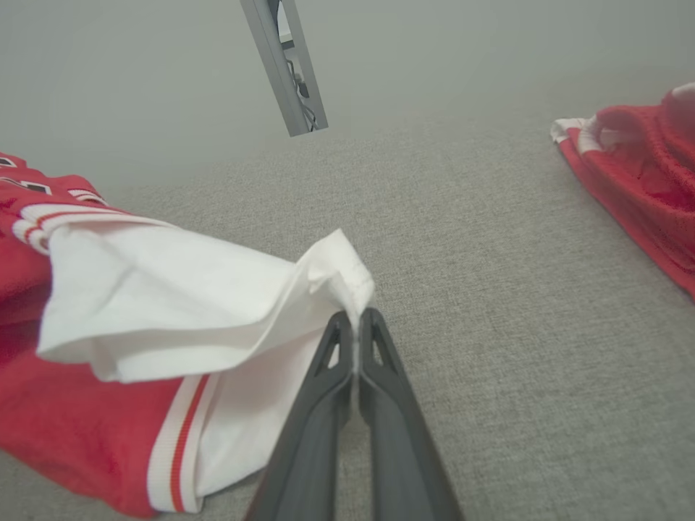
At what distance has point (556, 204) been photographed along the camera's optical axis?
0.594 ft

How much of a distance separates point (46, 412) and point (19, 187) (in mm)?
80

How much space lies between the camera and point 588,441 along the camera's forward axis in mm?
102

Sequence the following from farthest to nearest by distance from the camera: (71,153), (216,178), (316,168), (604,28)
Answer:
(71,153)
(604,28)
(216,178)
(316,168)

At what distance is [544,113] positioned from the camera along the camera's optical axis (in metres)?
0.261

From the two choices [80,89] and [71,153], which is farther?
[71,153]

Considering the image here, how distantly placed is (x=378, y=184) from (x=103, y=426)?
0.187 metres

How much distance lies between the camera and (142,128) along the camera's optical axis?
0.612 metres

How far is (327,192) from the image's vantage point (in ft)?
0.783

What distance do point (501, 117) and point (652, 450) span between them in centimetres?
24.0

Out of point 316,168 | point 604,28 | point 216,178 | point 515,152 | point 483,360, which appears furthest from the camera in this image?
point 604,28

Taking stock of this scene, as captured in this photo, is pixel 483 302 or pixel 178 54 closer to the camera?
pixel 483 302

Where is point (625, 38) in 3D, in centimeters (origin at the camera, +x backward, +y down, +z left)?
(-56.1, -34.7, -43.5)

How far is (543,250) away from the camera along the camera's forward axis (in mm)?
160

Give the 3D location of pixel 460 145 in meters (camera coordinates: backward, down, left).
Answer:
(-0.250, -0.079, -0.078)

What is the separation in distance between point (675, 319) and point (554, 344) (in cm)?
4.4

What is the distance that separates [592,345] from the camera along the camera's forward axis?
123 mm

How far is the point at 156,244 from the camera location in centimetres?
11.1

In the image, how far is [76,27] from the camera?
52.0cm

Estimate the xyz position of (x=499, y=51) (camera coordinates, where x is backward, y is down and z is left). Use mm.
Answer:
(-570, -325, -235)

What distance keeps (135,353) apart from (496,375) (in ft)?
0.372

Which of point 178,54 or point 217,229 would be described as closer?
point 217,229

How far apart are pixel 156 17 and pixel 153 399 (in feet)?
1.960
